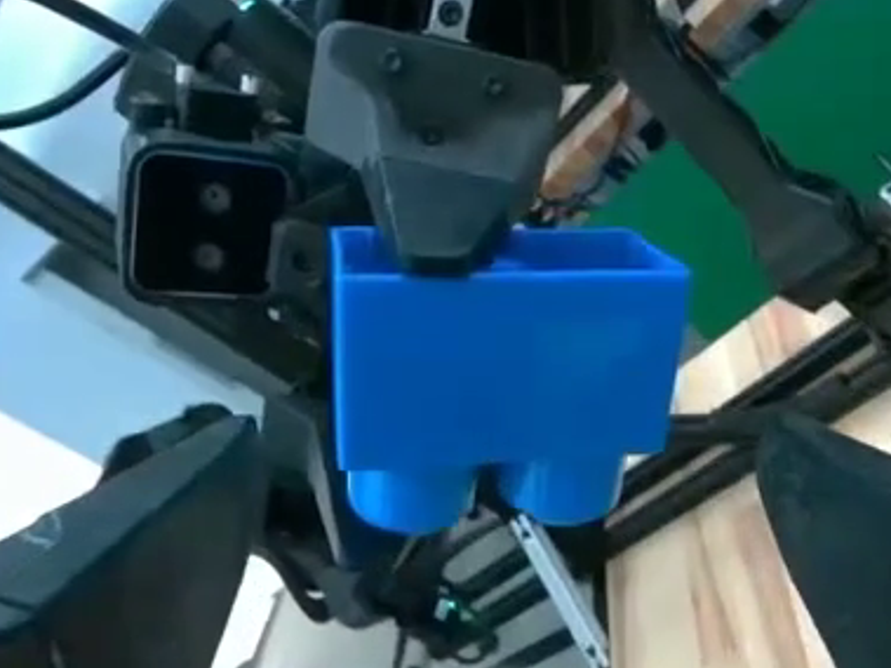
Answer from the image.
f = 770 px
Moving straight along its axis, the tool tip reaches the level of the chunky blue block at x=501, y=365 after 0.029 m.
